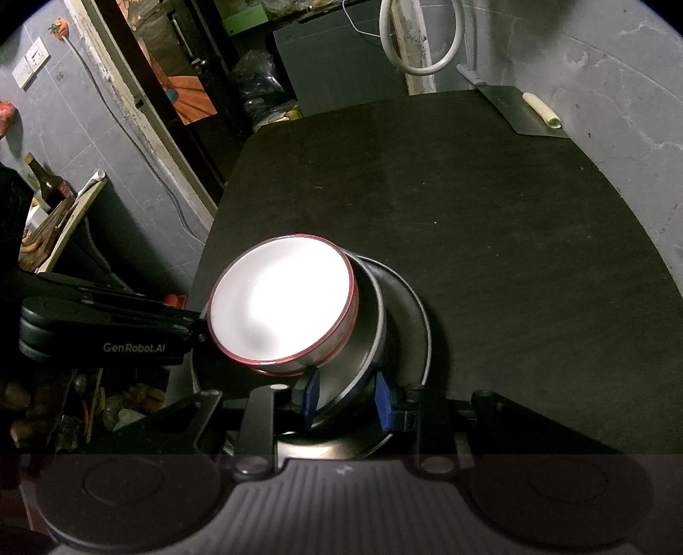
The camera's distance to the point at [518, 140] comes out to 318 millimetres.
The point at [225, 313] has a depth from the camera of 162 millimetres.
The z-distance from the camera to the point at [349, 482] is 50 millimetres.
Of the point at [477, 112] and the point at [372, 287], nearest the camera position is the point at [372, 287].
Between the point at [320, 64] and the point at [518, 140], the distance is 876 millimetres.
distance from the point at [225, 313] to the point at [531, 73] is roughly 522 millimetres
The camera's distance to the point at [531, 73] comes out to 332 millimetres.
